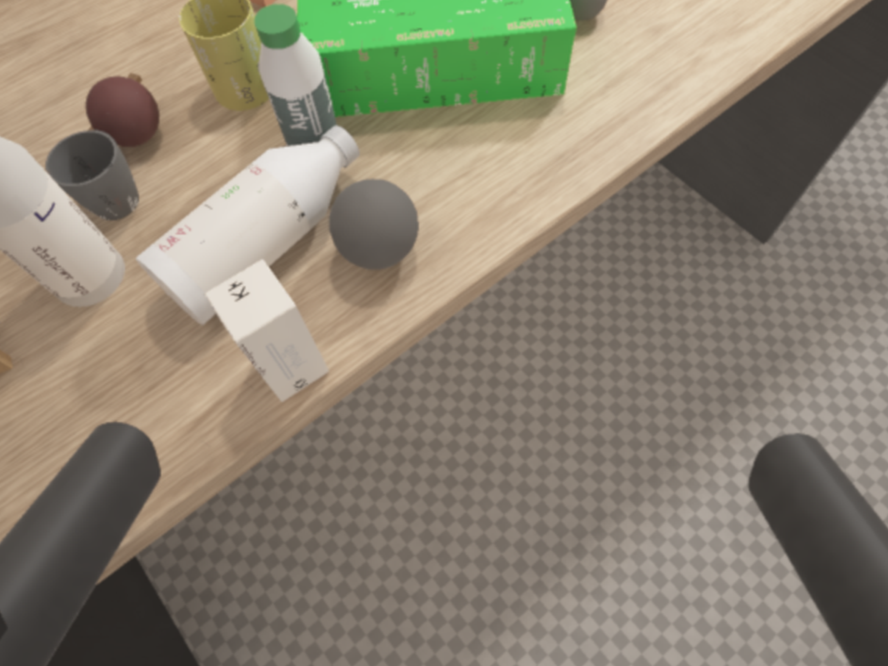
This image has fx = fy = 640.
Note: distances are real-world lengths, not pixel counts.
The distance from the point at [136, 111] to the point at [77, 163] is 63 mm.
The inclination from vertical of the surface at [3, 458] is 90 degrees.
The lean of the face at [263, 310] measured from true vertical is 90 degrees.
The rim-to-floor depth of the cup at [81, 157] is 51 mm.
